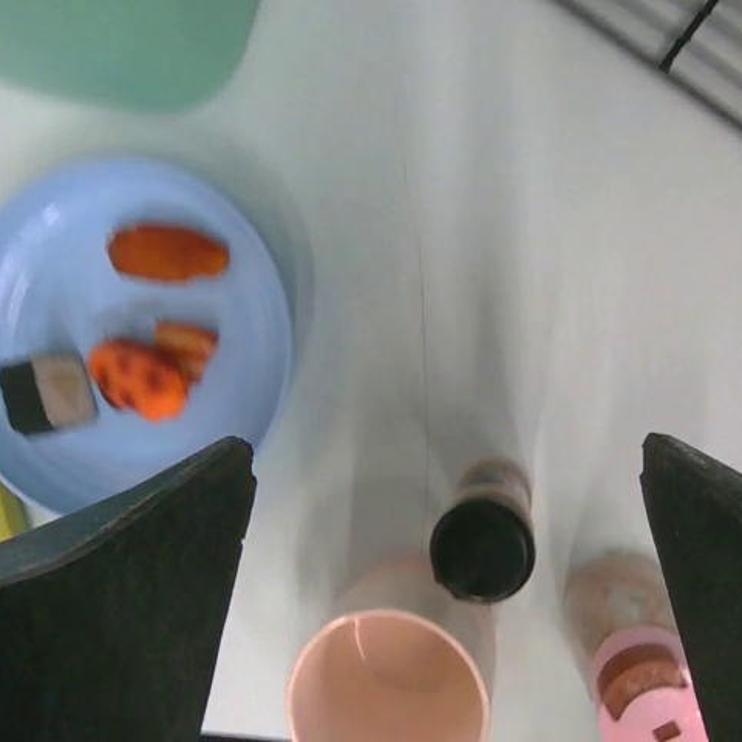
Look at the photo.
Input: Estimate the left/right move needed to align the gripper with the blue plate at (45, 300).
Output: 23.2 cm to the left
Input: How far is the blue plate beyond where the jaws currently end, along the gripper axis?
Output: 19.1 cm
